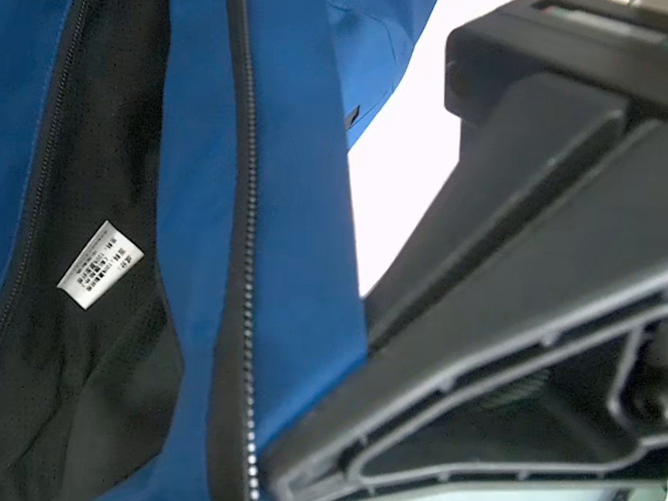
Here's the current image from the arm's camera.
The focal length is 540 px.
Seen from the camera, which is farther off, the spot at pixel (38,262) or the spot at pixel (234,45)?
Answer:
That would be the spot at pixel (38,262).
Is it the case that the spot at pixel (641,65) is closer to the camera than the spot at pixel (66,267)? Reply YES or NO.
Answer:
YES
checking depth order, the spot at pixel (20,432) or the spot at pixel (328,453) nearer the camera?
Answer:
The spot at pixel (328,453) is closest.
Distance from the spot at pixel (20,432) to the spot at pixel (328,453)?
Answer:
I get 20.1 cm.
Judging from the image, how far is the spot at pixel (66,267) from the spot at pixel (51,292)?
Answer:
Somewhere around 1.2 cm.
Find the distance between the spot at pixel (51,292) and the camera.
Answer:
About 22.2 cm from the camera.
